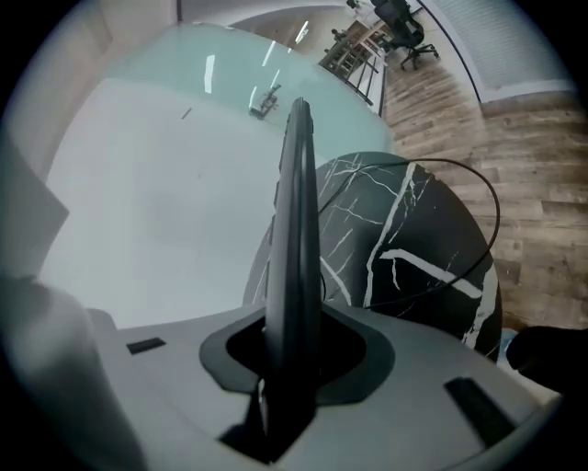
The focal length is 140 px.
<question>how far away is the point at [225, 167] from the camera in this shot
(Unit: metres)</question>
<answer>0.625 metres</answer>
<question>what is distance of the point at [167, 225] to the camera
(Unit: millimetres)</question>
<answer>542 millimetres</answer>
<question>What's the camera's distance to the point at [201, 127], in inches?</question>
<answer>21.5 inches</answer>
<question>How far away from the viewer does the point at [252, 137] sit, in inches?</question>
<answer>25.7 inches</answer>
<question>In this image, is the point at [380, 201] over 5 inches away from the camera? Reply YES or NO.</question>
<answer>YES</answer>
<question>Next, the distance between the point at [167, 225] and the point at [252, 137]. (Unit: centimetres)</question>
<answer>63.9 centimetres</answer>
